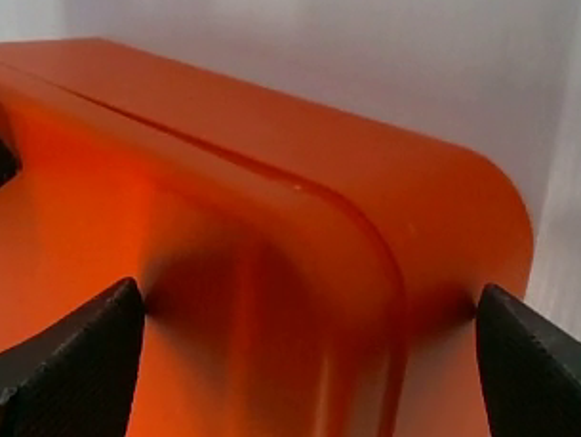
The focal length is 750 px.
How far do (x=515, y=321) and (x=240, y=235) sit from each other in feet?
0.156

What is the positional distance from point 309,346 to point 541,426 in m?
0.037

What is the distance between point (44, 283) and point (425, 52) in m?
0.103

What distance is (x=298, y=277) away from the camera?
12.0 centimetres

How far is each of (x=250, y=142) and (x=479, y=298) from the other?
0.055 metres

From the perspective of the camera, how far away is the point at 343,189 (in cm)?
13.1

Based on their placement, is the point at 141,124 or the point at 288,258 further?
the point at 141,124

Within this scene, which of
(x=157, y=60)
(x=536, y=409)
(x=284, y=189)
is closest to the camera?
(x=536, y=409)

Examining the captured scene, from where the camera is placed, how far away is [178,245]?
139mm

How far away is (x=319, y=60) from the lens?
0.191 metres

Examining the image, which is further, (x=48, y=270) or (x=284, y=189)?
(x=48, y=270)

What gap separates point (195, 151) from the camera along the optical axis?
0.144 m

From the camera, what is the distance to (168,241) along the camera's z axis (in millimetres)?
141

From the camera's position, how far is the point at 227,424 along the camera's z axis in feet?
0.455

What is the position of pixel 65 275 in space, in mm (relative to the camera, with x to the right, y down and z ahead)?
(-50, 13, 169)

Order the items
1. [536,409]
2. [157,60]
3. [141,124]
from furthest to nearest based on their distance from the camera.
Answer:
[157,60] → [141,124] → [536,409]

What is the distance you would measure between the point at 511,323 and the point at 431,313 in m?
0.014

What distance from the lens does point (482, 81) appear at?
16.2 centimetres

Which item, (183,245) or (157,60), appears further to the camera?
(157,60)

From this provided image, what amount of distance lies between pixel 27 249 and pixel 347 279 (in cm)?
9.4

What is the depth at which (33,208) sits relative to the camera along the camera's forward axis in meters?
0.174

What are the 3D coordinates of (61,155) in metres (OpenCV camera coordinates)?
(-0.049, -0.013, 0.161)

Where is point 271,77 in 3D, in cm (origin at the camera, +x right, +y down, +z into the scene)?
(-0.5, -3.8, 20.3)
